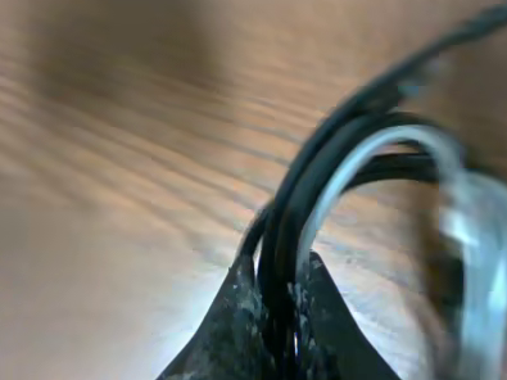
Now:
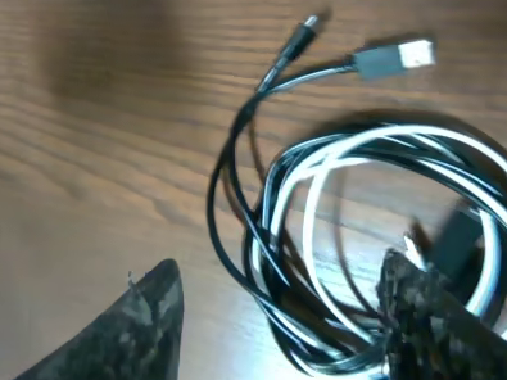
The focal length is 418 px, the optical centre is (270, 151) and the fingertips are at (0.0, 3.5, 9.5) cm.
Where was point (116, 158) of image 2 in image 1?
[141, 174]
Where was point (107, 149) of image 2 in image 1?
[128, 161]
